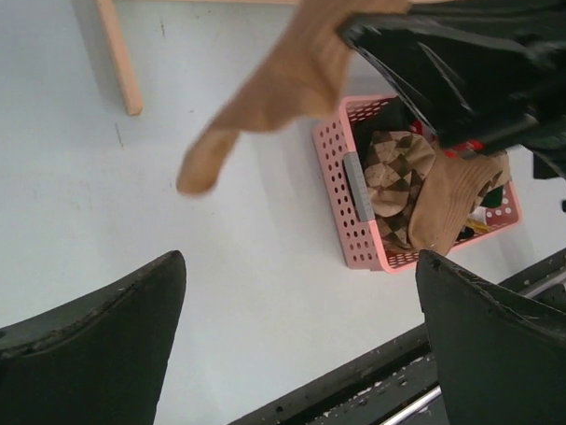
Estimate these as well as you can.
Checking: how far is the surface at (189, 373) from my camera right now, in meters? 0.40
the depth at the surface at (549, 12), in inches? 7
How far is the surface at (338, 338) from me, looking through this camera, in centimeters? 49
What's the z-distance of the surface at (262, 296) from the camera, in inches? 18
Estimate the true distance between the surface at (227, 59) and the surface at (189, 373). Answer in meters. 0.36
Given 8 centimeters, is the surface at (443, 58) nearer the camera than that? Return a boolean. False
